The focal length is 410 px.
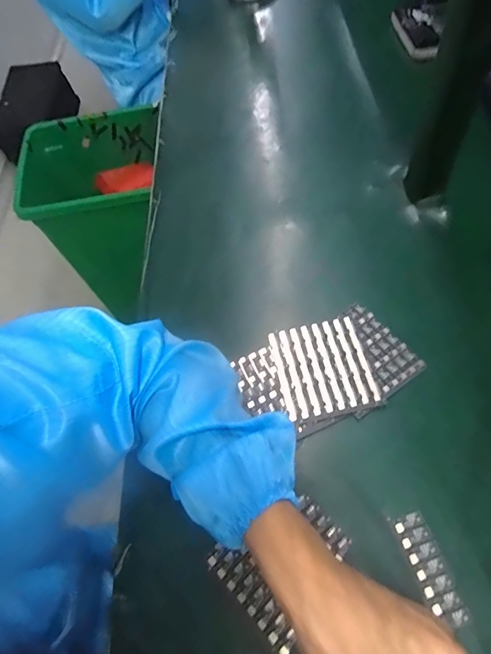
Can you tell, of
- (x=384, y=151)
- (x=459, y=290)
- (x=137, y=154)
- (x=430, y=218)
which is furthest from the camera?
(x=137, y=154)

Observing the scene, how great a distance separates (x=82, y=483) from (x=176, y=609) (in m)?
0.241

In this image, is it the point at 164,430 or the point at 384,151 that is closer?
the point at 164,430

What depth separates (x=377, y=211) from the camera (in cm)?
53.2

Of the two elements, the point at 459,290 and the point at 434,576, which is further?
the point at 459,290

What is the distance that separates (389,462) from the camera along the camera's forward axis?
365mm

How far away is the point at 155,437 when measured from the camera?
1.011 ft

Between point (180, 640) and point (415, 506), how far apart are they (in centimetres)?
28.2

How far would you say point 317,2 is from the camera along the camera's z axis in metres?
0.872

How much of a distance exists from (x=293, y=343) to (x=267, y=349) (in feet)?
0.096

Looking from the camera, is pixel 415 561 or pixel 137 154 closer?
pixel 415 561

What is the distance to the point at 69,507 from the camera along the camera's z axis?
291 mm

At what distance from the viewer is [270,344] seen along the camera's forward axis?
0.437 metres

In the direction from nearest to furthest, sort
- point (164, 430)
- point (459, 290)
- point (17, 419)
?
point (17, 419) → point (164, 430) → point (459, 290)

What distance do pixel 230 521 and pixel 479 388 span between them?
0.905 ft

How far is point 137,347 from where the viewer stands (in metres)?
0.328

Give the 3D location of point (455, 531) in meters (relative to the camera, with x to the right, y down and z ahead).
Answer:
(0.177, 0.172, 0.331)

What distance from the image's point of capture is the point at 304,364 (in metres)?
0.420

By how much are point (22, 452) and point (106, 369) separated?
0.083m

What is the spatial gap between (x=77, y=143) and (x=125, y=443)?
892mm

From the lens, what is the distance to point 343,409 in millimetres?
390

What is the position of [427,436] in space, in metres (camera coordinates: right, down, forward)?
(0.173, 0.104, 0.375)

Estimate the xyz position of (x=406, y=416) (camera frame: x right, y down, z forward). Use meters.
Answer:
(0.158, 0.089, 0.389)
